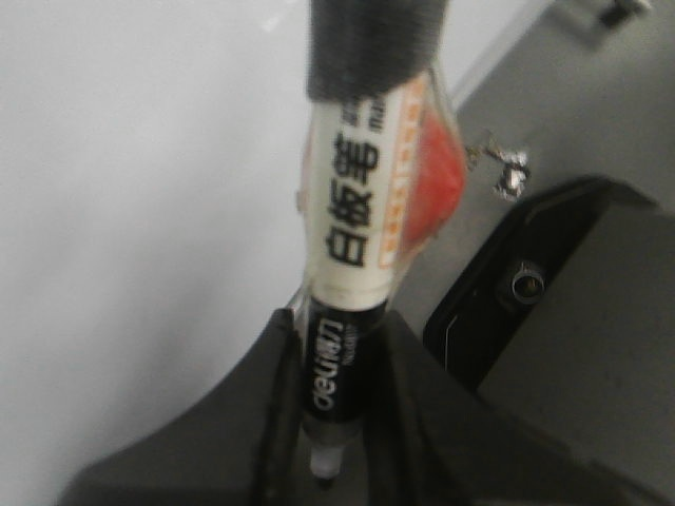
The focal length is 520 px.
[request] Where along the depth axis is the point at [384, 150], counting from the camera?
a. 14 cm
b. 4 cm
c. 8 cm
d. 25 cm
[reply] c
[request] I'd like the distance from the camera to the point at [185, 393].
a. 70 cm
b. 32 cm
c. 152 cm
[reply] b
[request] Depth reading at the point at [342, 130]?
a. 4 cm
b. 8 cm
[reply] b
[request] How much distance separates the camera from the point at [141, 467]?
a. 6 cm
b. 10 cm
[reply] a
[request] Range to the point at [171, 215]?
a. 25 cm
b. 41 cm
[reply] a
[request] Is the separation between the point at [246, 460] and the camera under 3 cm?
a. No
b. Yes
[reply] a
[request] Estimate how far from the lens the point at [595, 56] is.
a. 92 cm
b. 44 cm
c. 193 cm
[reply] a
[request] If you stretched a string from the point at [246, 460] straight to the point at [342, 130], how long would it be?
a. 5 cm
b. 9 cm
[reply] a
